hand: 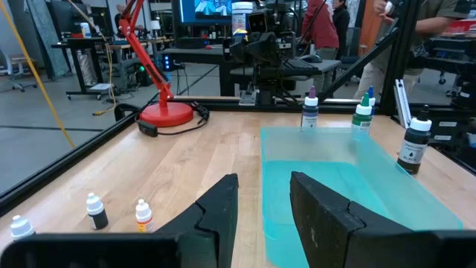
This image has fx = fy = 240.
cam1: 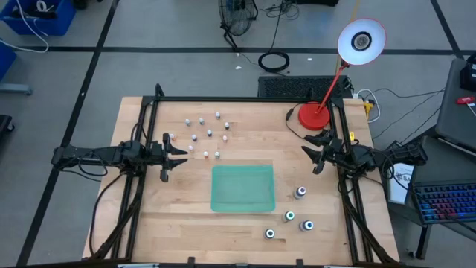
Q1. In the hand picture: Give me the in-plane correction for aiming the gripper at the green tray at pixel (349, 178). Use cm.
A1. right 17.4 and down 14.9

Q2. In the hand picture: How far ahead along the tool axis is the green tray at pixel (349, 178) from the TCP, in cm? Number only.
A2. 25.9

